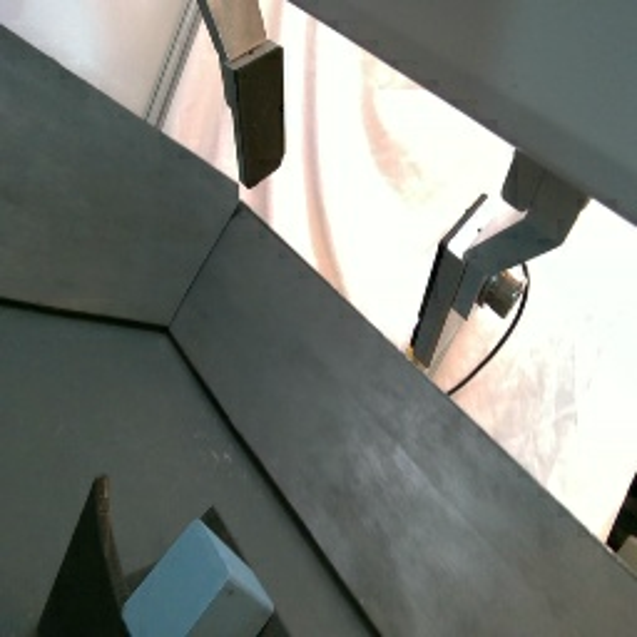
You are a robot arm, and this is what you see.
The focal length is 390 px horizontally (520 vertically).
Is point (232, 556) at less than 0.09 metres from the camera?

no

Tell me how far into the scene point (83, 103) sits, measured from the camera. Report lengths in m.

The depth is 0.440 metres.

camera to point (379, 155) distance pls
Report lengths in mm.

Roughly 665 millimetres from the viewpoint.

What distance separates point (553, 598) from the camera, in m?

0.343 metres or so.

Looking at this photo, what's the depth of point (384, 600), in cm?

Approximately 34.3 centimetres.

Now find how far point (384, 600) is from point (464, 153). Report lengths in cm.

Looks like 48.5 centimetres.

